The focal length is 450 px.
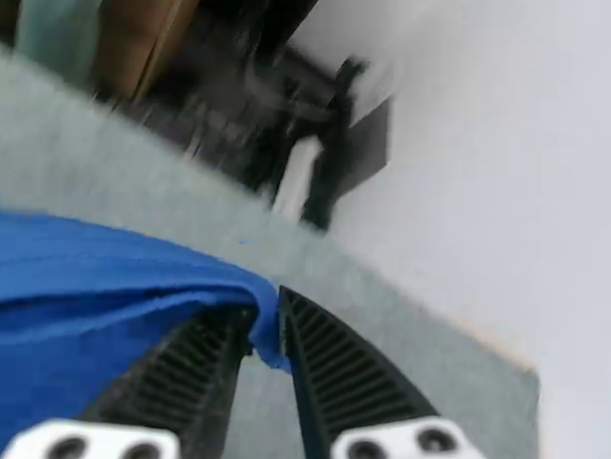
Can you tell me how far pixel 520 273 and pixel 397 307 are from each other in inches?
9.79

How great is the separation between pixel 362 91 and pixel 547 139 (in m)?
0.692

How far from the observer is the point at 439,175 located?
826mm

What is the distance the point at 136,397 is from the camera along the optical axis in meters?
0.085

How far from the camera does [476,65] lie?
2.883ft

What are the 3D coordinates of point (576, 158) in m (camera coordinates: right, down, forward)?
(0.354, -0.093, 0.599)

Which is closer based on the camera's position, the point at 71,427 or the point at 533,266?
the point at 71,427

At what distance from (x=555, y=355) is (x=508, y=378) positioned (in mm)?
69

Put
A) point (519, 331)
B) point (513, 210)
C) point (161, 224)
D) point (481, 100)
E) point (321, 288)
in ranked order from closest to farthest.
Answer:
point (161, 224), point (321, 288), point (519, 331), point (513, 210), point (481, 100)

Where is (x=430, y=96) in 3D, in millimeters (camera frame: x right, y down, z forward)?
(266, -285, 970)

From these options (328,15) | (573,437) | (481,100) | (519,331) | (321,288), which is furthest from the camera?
(328,15)

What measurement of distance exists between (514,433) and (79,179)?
460 millimetres

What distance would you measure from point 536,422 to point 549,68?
52.9 cm

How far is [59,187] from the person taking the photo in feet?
1.015

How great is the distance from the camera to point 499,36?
86.2 centimetres

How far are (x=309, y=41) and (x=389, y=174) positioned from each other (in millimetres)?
702

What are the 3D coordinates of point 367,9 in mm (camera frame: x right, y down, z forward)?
(176, -628, 1291)

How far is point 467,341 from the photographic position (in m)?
0.472

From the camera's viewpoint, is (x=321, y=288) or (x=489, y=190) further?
(x=489, y=190)

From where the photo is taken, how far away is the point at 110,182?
330 millimetres

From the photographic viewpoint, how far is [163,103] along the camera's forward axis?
1307 millimetres

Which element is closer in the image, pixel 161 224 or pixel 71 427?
pixel 71 427

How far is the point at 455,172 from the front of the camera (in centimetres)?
79.3
